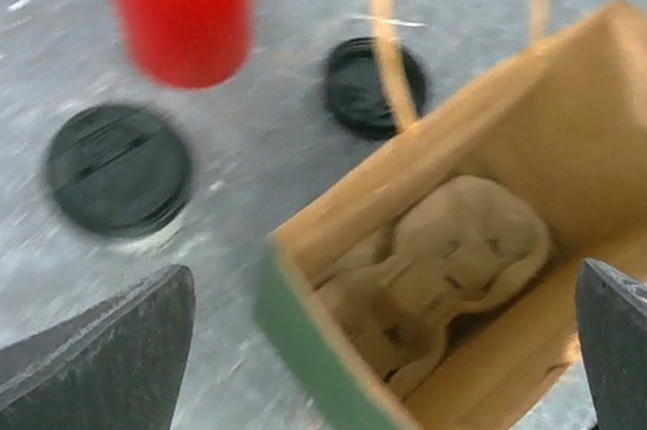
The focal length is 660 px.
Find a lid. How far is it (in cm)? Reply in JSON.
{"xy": [116, 153], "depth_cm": 40.1}
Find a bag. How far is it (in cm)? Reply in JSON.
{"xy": [592, 125], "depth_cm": 38.1}
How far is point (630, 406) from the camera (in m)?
0.114
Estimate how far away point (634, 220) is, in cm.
40.6
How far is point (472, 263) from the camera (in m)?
0.517
